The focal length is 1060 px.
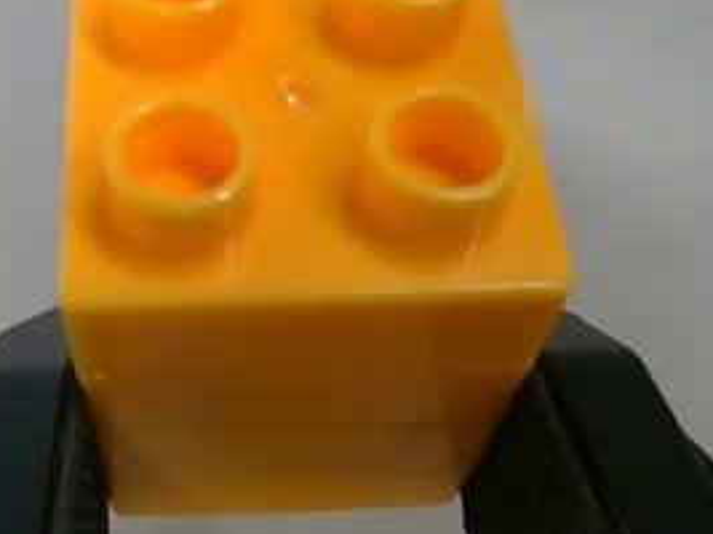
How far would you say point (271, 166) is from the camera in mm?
74

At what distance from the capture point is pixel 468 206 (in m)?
0.069

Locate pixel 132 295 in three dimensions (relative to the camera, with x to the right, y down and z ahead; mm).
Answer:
(-15, 2, 68)

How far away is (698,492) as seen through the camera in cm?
7.0

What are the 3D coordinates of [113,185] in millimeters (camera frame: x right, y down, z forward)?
(-16, -5, 67)

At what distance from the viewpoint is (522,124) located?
74mm

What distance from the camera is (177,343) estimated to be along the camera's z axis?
72 millimetres

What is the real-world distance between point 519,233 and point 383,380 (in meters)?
0.015

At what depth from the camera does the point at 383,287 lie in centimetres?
7.0

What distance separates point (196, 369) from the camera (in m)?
0.075

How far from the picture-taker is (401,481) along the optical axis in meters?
0.091

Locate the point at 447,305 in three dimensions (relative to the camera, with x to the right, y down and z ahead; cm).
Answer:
(0.6, 0.3, 7.2)

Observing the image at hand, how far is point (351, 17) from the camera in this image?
0.080m

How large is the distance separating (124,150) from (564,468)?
0.037 m

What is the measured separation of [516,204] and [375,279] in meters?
0.012

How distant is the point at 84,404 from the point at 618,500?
0.038m

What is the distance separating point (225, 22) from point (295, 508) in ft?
0.143
